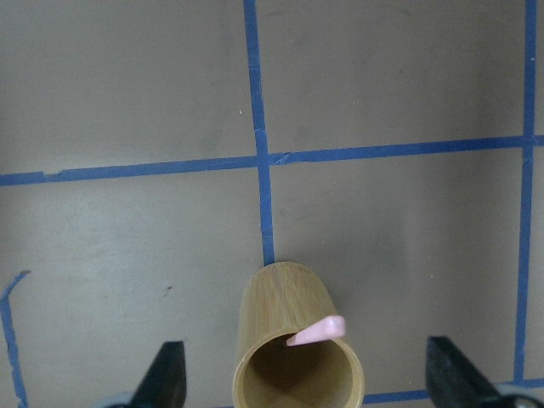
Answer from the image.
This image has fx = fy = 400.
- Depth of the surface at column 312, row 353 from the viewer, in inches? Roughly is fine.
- 13 inches
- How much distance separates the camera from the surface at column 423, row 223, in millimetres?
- 360 millimetres
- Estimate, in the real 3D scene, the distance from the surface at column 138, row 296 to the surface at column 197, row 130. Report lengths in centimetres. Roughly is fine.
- 16 centimetres
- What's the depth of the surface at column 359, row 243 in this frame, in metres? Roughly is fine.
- 0.36 metres
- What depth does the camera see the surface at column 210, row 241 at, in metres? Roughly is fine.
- 0.36 metres
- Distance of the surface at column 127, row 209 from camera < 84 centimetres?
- yes
